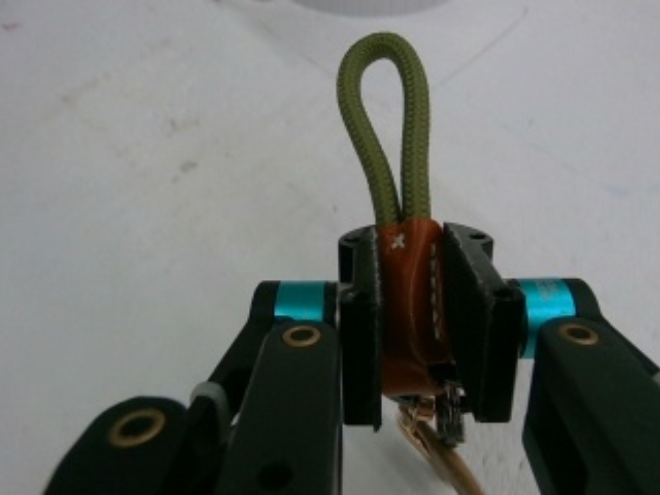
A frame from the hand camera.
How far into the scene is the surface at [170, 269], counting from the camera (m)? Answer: ~0.212 m.
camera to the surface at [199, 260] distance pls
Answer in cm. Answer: ~21.3 cm.
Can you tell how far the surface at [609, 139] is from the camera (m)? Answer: ~0.226 m.
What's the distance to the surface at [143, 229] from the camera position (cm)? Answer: ~22.4 cm.
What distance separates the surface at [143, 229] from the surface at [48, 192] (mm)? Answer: ~60 mm.
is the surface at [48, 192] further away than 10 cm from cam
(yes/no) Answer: Yes.
